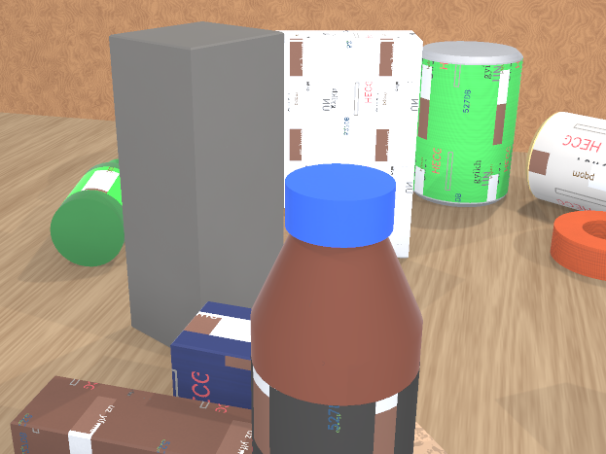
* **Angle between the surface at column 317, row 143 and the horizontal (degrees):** 90
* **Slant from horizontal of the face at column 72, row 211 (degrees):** 90
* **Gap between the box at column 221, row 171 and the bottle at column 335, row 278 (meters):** 0.099
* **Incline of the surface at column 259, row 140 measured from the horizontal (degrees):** 90
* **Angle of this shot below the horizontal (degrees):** 23
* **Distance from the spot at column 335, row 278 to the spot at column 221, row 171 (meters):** 0.147
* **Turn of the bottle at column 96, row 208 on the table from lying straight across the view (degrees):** 89
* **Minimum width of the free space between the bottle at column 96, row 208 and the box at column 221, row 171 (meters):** 0.059
